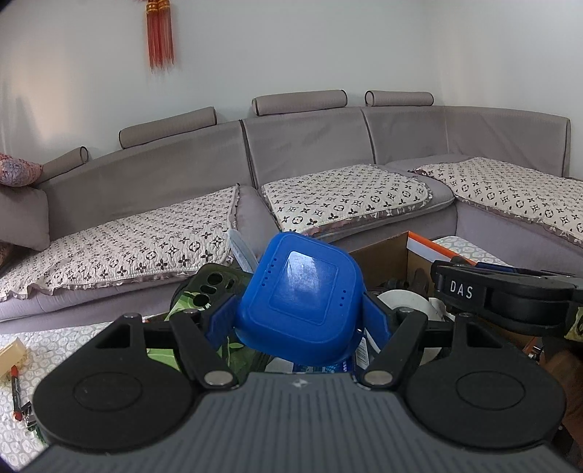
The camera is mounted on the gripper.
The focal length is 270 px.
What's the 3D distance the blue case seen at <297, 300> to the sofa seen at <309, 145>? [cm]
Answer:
About 133.0 cm
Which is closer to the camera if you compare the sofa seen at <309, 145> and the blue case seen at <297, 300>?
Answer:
The blue case
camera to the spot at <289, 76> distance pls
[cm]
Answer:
About 129.1 cm
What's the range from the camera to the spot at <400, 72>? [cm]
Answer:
About 145.6 cm
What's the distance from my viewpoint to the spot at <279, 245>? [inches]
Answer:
About 5.5 in
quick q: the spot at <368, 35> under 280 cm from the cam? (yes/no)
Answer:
Yes
